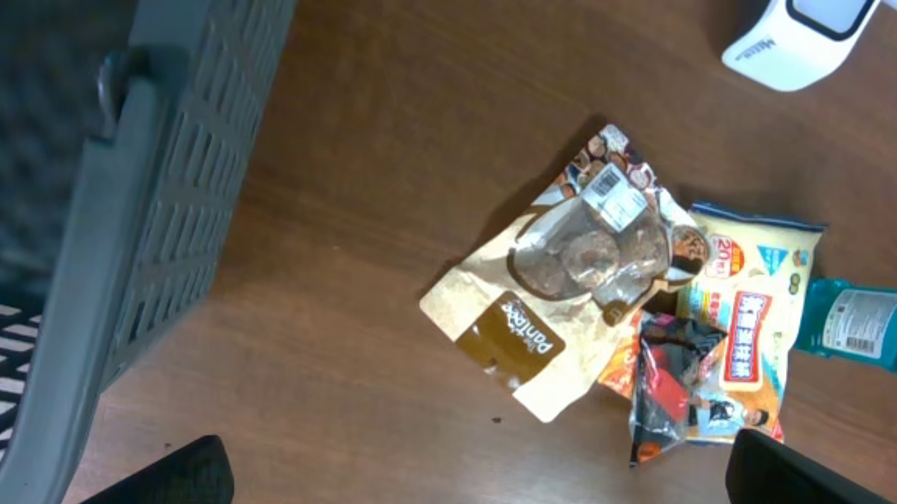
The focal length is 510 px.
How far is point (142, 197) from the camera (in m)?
0.141
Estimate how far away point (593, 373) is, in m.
0.438
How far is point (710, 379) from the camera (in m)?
0.457
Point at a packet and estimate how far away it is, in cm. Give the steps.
Location: (743, 297)
Opposite edges: (713, 442), (758, 215)
Size in pixels = √((758 - 713)² + (442 - 215)²) = 231 px
Actual size ≈ 21.5 cm
Distance from the camera = focal length · actual size / size in pixels = 510 · 21.5 / 231 = 47.5 cm
